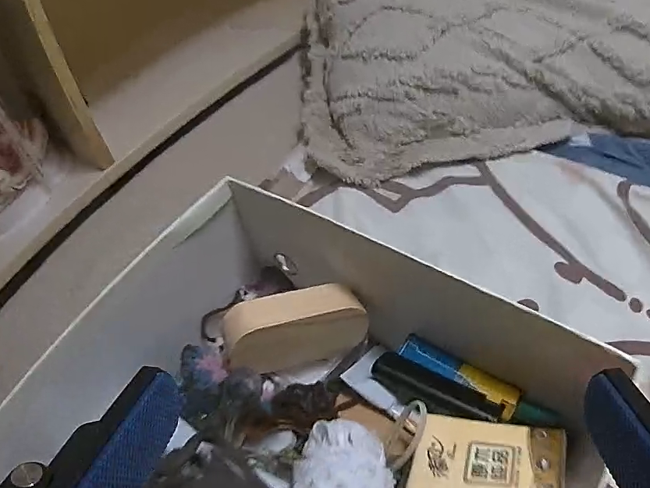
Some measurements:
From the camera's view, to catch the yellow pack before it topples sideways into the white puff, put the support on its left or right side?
left
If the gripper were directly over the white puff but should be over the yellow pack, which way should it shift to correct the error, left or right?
right
